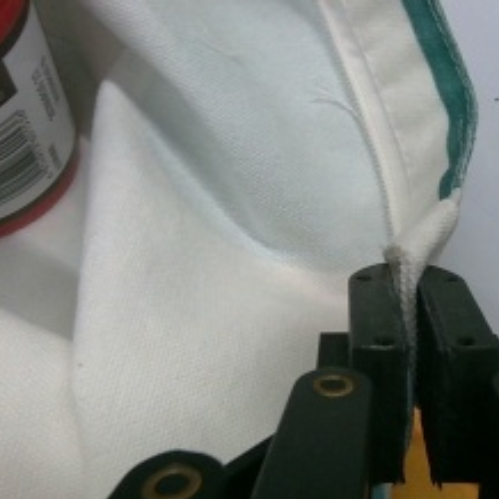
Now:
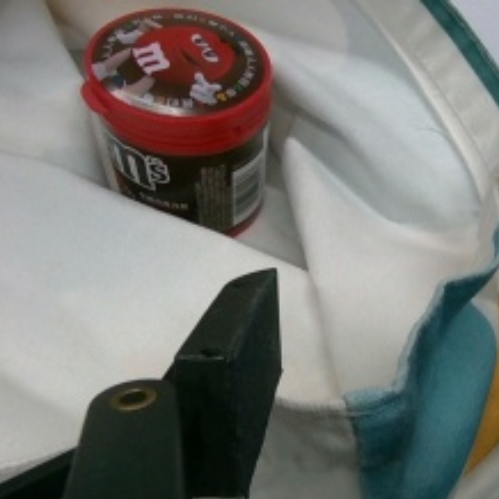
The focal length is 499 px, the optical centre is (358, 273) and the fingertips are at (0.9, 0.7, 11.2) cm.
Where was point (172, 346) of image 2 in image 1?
out of view
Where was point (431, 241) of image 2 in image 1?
[310, 284]
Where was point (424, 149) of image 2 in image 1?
[320, 135]
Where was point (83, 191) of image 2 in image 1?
out of view
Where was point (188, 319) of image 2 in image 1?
out of view
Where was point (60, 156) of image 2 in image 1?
out of view
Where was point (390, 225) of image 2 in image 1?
[253, 249]
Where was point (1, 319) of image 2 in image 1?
out of view
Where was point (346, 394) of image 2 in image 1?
out of view
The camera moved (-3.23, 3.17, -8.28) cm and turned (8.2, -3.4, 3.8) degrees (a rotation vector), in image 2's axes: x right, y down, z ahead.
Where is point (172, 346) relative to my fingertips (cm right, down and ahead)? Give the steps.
Same point in image 1: out of view, so can't triangulate
Depth by eye ≈ 15.8 cm
Right of the camera = (x - centre x) · depth / focal length = (172 - 358) · 15.8 / 499 = -5.9 cm
Down from the camera = (y - centre y) · depth / focal length = (346 - 273) · 15.8 / 499 = 2.3 cm
Offset = (right, down, depth) - fingertips = (-5.9, 2.3, 15.8) - (0.9, 0.7, 11.2) = (-6.8, 1.6, 4.6) cm
Between the fingers? no
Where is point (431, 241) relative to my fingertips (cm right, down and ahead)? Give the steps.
Same point in image 1: (310, 284)
Lens distortion: small
Without the rotation = (310, 284) rotated by (-8.2, 3.4, -3.8) degrees = (343, 358)
Shift in y = 358 - 241 = 117 px
Pixels from centre = 358 - 273 = 85 px
Depth = (focal length · move down - pixels from centre · move ahead) / shift = (499 · 3.17 - 85 · (-8.28)) / 117 = (1581.83 - (-703.8)) / 117 = 2285.63 / 117 = 19.5 cm
Right of the camera = (x - centre x) · depth / focal length = (431 - 358) · 19.5 / 499 = 2.9 cm
Down from the camera = (y - centre y) · depth / focal length = (241 - 273) · 19.5 / 499 = -1.3 cm
Offset = (right, down, depth) - fingertips = (2.9, -1.3, 19.5) - (0.9, 0.7, 11.2) = (2.0, -2.0, 8.3) cm
Between the fingers? no
